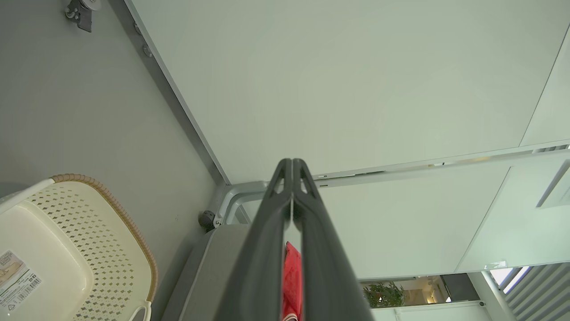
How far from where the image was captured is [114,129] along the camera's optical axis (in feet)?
1.77

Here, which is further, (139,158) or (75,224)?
(139,158)

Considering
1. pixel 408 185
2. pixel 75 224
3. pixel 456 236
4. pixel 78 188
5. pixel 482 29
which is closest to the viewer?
pixel 78 188

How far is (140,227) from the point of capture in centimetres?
56.4

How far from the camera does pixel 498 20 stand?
1.708ft

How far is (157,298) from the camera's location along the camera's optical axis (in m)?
0.58

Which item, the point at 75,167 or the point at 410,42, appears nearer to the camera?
the point at 75,167

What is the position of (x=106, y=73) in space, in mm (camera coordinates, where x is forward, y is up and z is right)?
(535, 204, -454)

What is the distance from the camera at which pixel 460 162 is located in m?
0.80

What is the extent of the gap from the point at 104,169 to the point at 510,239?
1731 mm

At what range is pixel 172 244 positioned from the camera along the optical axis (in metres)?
0.67

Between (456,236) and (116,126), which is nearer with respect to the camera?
(116,126)

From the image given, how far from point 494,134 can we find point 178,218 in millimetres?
1100

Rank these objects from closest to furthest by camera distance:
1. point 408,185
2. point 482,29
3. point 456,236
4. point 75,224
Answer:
point 75,224 < point 482,29 < point 408,185 < point 456,236

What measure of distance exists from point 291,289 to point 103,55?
2.524 feet

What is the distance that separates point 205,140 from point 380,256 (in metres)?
1.11

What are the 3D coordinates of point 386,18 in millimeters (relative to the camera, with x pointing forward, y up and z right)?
(545, 347, 257)

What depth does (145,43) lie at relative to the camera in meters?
0.68

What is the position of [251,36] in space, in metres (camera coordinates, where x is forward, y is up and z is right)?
(0.592, 0.321, -0.092)

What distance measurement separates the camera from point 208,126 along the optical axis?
77.6cm

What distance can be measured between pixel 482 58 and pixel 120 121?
0.99m

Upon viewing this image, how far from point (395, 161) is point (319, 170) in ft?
0.93

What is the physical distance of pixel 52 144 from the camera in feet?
1.32
